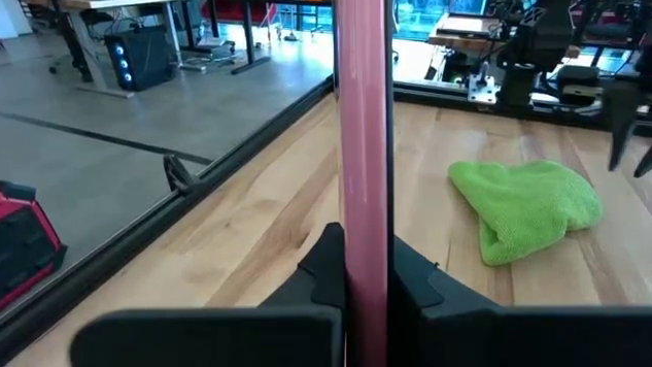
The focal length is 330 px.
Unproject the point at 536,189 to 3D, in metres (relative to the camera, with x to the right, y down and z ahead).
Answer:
(0.223, 0.006, 0.349)

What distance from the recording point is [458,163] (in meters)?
0.430

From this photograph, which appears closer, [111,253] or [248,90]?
[111,253]

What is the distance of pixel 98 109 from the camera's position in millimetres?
2624

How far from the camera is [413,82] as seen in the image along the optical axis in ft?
2.282

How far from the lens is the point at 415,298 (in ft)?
0.201

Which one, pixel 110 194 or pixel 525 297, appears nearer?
pixel 525 297

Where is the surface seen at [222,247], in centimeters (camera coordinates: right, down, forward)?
(-10.3, 6.5, 33.6)

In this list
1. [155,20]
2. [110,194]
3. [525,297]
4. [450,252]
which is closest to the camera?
[525,297]

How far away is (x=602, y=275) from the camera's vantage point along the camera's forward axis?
301 millimetres

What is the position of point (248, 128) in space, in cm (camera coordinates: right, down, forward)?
(-53.0, -37.9, 230.5)

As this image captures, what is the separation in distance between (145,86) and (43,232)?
2.108 meters

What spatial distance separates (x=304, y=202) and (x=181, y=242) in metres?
0.139

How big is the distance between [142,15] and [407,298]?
3.602 m

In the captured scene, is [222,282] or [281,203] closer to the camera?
[222,282]

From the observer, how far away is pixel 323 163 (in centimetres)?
46.6

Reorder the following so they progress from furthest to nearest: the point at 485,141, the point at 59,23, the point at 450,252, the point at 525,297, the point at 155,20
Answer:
1. the point at 155,20
2. the point at 59,23
3. the point at 485,141
4. the point at 450,252
5. the point at 525,297

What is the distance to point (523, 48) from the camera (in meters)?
0.562

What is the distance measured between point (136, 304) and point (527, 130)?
603 millimetres

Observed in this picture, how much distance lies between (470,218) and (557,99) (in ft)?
1.361

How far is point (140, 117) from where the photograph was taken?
8.156 ft

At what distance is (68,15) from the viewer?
8.229ft

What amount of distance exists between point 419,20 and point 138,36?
2534 millimetres
